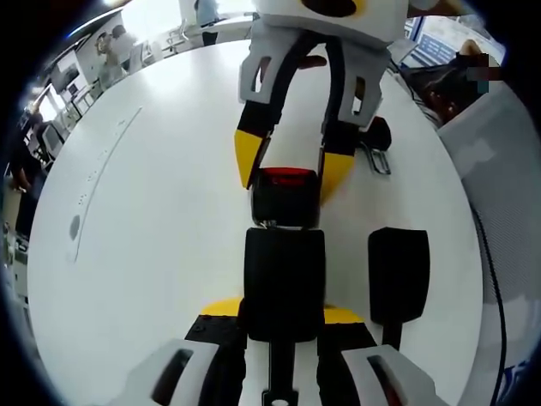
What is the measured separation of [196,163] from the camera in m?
0.172

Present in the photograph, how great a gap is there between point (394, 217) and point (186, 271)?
191 millimetres

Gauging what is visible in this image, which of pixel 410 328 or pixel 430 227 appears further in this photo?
pixel 430 227

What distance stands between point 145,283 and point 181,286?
0.129 ft

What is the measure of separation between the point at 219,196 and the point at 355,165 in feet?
0.444

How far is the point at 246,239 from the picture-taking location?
105mm

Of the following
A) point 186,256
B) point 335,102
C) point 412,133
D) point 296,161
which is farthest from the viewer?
point 412,133

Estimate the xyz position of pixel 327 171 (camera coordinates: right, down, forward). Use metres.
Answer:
(0.041, -0.023, 0.126)

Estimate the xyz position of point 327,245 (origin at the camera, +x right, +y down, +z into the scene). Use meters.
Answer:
(0.045, 0.033, 0.134)

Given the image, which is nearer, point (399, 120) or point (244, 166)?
point (244, 166)

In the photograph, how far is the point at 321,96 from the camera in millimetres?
224

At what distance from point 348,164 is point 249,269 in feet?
0.317

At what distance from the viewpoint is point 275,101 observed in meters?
0.113

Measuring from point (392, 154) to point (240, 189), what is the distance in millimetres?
179

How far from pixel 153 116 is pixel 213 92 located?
103mm

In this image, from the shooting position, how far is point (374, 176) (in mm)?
163

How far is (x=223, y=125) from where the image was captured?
0.640 ft

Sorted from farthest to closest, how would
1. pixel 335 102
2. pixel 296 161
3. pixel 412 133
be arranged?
pixel 412 133, pixel 296 161, pixel 335 102

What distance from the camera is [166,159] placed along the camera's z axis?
6.97 inches

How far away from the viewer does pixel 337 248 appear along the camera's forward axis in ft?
0.437

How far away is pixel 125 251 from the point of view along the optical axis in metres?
0.132

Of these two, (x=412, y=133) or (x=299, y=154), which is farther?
(x=412, y=133)

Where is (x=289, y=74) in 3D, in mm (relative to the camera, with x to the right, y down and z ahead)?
(12, -92, 106)
